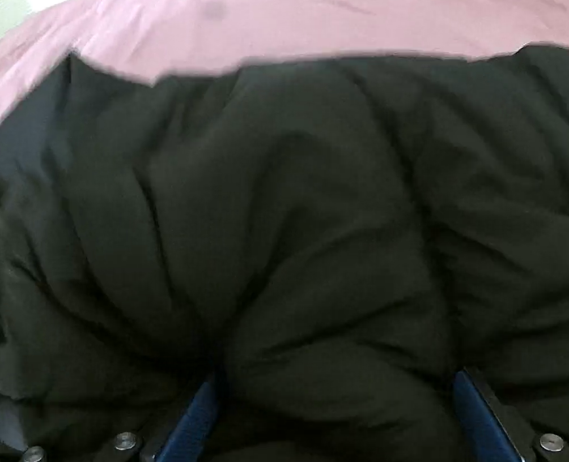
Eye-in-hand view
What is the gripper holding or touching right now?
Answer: The gripper's tips are up against the dark fabric, but I can't tell if they are gripping it.
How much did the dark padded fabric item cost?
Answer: The photo can't tell me its price.
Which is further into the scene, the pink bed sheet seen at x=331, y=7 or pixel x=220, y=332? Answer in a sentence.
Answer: Between the pink bed sheet seen at x=331, y=7 and pixel x=220, y=332, the greater distance from the camera belongs to the pink bed sheet seen at x=331, y=7.
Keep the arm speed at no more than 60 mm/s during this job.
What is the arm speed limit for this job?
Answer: 60 mm/s
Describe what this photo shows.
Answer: A dark, puffy, wrinkled piece of fabric fills most of the view, with a pink surface visible along the top. Parts of the gripper, with some blue areas and metal screws, show at the bottom edge.
